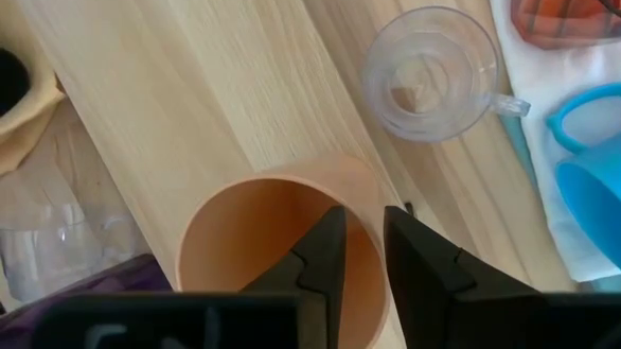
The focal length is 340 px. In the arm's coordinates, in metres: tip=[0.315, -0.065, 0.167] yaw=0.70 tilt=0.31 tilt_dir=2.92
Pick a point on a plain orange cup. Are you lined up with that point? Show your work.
Plain orange cup: at (250, 222)
Going straight down, the gripper lands at: (390, 160)
Error right in the image ≈ -0.054 m
Error up in the image ≈ -0.013 m
Image right, in the arm's axes = (cos(yaw), sin(yaw)) = (cos(0.70), sin(0.70)) = (0.765, 0.644)
Image up, in the arm's axes = (-sin(yaw), cos(yaw)) = (-0.644, 0.765)
Move = error right × image right + error up × image up = -0.054 × (0.765, 0.644) + (-0.013) × (-0.644, 0.765) = (-0.033, -0.045) m
New position = tip + move = (0.315, -0.065) + (-0.033, -0.045) = (0.282, -0.110) m
Length of the move = √((-0.033)² + (-0.045)²) = 0.056 m
Lined up (within 0.02 m)? 0.056 ≥ 0.02, so no
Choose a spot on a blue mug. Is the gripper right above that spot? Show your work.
Blue mug: at (618, 178)
Going straight down, the gripper lands at: (390, 160)
Error right in the image ≈ 0.121 m
Error up in the image ≈ 0.003 m
Image right, in the arm's axes = (cos(yaw), sin(yaw)) = (cos(0.70), sin(0.70)) = (0.765, 0.644)
Image up, in the arm's axes = (-sin(yaw), cos(yaw)) = (-0.644, 0.765)
Move = error right × image right + error up × image up = 0.121 × (0.765, 0.644) + 0.003 × (-0.644, 0.765) = (0.091, 0.080) m
New position = tip + move = (0.315, -0.065) + (0.091, 0.080) = (0.406, 0.015) m
Length of the move = √(0.091² + 0.080²) = 0.121 m
Lined up (within 0.02 m)? 0.121 ≥ 0.02, so no
